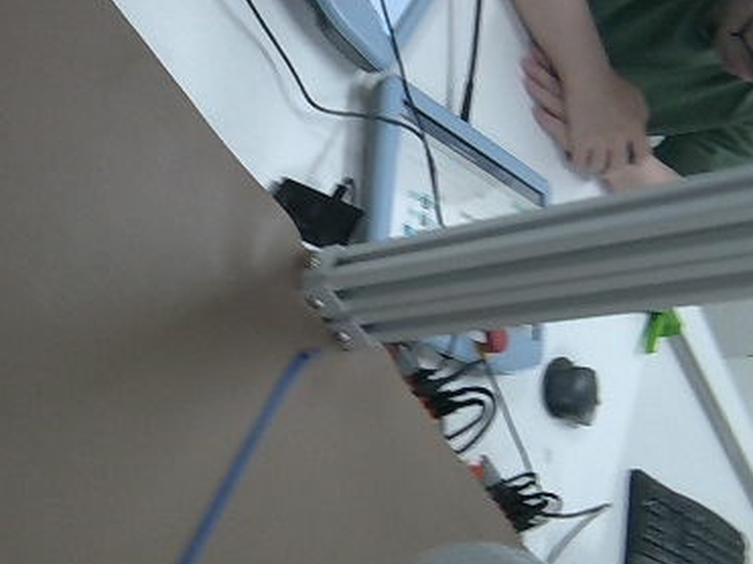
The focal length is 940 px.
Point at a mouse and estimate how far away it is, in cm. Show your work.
Pixel: (569, 386)
Edge pixels: (560, 418), (580, 365)
Apparent span = sqrt((580 - 560)^2 + (418 - 365)^2) = 57 px
Real span: about 6.3 cm
Distance from the camera = focal length * real span / apparent span = 940 * 6.3 / 57 = 103.9 cm
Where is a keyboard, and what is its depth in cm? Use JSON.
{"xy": [682, 548], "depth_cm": 127.4}
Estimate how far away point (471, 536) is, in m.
0.714
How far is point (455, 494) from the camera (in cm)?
70.3
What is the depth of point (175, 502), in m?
0.499
